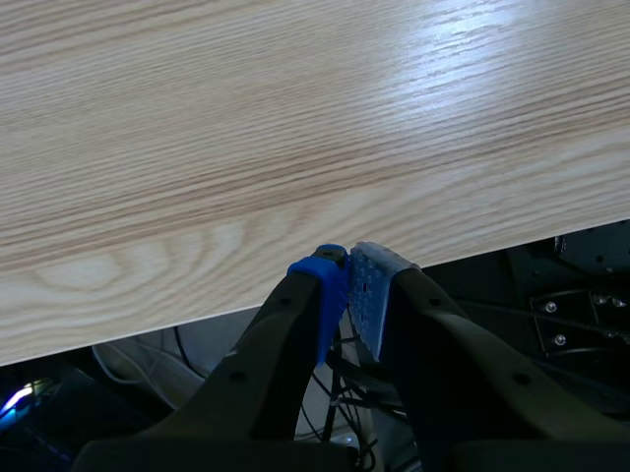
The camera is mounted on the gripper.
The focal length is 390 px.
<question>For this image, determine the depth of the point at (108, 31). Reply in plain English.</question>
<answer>As far as I can tell, the point at (108, 31) is 16.4 centimeters from the camera.</answer>
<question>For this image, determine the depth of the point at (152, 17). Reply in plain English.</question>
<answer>As far as I can tell, the point at (152, 17) is 16.3 centimeters from the camera.</answer>
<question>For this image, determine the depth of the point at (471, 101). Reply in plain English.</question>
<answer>As far as I can tell, the point at (471, 101) is 15.2 centimeters from the camera.</answer>
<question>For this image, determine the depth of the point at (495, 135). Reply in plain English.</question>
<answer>As far as I can tell, the point at (495, 135) is 15.1 centimeters from the camera.</answer>
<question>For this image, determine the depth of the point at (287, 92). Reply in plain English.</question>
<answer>As far as I can tell, the point at (287, 92) is 15.7 centimeters from the camera.</answer>
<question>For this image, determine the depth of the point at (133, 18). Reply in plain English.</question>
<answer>As far as I can tell, the point at (133, 18) is 16.4 centimeters from the camera.</answer>
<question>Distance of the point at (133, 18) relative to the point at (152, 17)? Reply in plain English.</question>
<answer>The distance of the point at (152, 17) from the point at (133, 18) is about 0.8 centimeters.</answer>
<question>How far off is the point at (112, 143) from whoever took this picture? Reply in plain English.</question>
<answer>Measured from the camera, the point at (112, 143) is 16.0 centimeters away.</answer>
